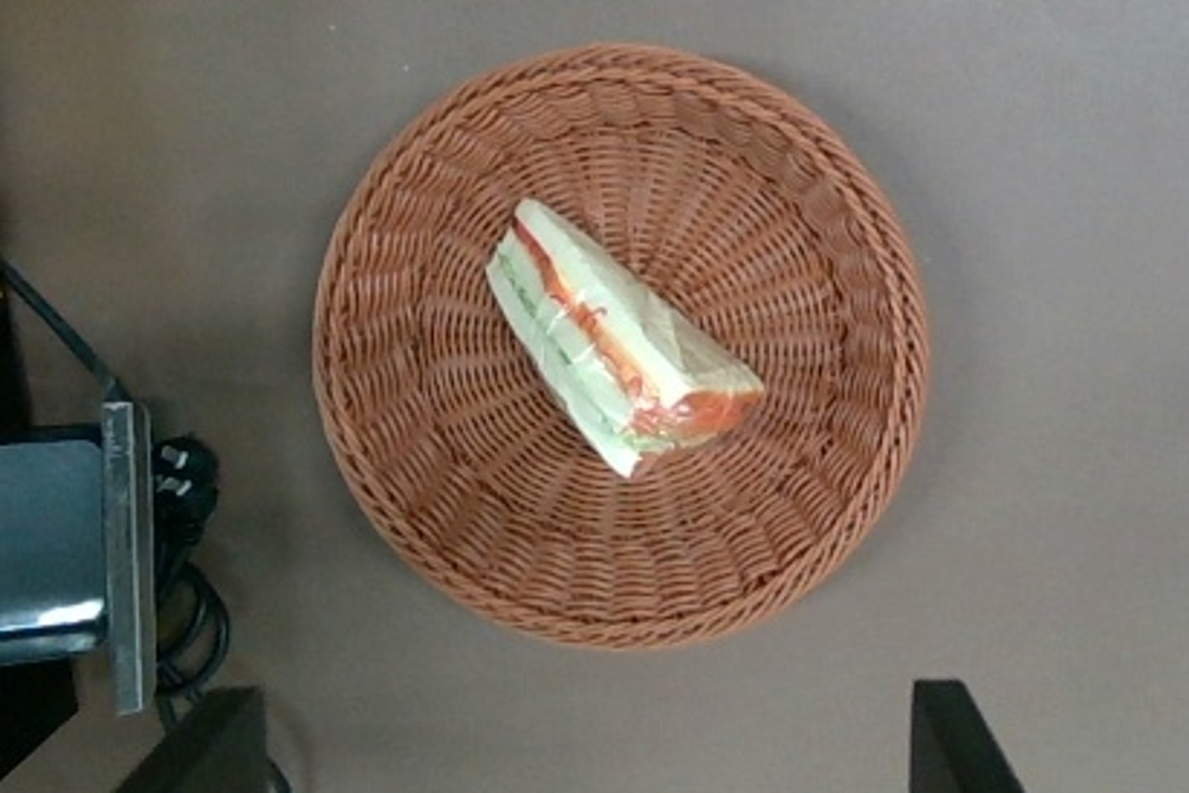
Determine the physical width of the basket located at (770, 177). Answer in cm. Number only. 29.1
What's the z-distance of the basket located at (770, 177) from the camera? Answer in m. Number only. 0.556
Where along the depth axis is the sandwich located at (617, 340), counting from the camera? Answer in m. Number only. 0.481
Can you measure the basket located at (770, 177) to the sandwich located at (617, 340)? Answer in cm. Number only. 12.5
